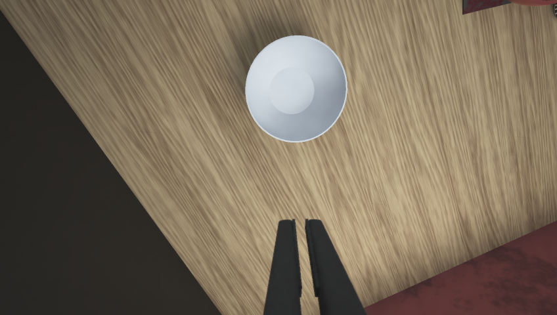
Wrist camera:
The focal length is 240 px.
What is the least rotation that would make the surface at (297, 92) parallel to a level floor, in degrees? 0
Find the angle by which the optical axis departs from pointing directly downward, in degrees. 18
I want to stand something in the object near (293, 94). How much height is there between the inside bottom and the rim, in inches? 1.6
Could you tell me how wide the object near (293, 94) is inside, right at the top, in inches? 4.7
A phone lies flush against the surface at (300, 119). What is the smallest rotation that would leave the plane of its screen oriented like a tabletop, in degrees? 45
